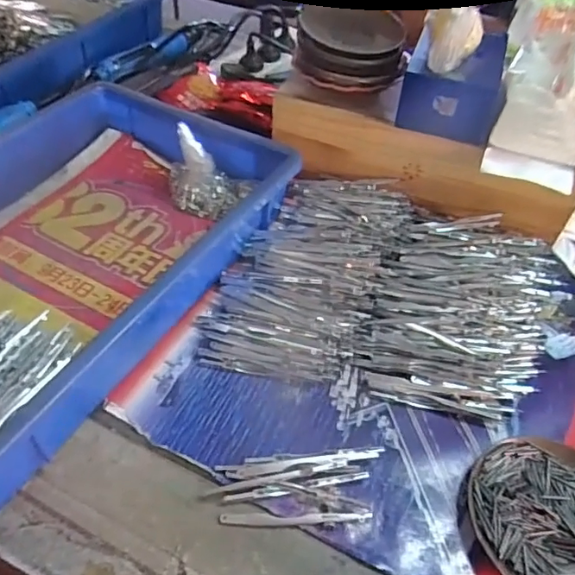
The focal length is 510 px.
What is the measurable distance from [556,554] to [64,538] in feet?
1.086

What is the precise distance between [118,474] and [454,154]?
43.3 cm

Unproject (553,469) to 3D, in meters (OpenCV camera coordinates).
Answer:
(0.200, 0.137, 0.382)

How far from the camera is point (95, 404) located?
39.7 cm

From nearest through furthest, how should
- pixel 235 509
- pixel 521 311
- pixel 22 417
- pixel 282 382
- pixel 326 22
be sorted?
pixel 22 417 → pixel 235 509 → pixel 282 382 → pixel 521 311 → pixel 326 22

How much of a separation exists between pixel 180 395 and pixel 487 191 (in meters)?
0.384

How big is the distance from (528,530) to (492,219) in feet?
1.053

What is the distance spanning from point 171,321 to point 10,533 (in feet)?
0.634

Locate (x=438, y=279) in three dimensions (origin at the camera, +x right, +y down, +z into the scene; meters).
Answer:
(0.146, -0.008, 0.491)

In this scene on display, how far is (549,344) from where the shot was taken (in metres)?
0.470

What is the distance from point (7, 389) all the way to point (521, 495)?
0.386 meters

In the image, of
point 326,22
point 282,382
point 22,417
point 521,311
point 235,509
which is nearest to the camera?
point 22,417

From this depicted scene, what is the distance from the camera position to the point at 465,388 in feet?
1.385

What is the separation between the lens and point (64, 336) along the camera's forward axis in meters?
0.428

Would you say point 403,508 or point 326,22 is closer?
point 403,508

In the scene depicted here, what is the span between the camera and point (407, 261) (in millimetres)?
510

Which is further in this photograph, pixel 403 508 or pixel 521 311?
pixel 521 311

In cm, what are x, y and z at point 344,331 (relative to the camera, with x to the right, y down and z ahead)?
(4.9, 3.9, 44.3)

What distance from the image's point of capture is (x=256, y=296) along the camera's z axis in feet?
1.544

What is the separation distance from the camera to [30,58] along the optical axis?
664 millimetres

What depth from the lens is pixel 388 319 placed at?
47.5cm

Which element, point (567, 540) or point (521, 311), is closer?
point (567, 540)

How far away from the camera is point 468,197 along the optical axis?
567 mm
